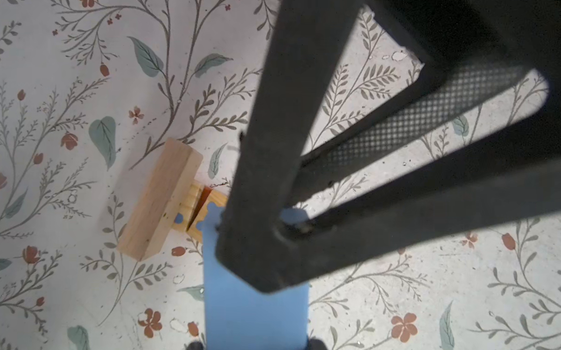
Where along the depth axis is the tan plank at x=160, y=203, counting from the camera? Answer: 0.154 m.
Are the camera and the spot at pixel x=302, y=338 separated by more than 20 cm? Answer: No.
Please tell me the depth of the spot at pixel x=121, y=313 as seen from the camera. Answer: 0.205 m.
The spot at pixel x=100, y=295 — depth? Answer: 0.205 m.
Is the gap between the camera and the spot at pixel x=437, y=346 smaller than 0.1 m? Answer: No.
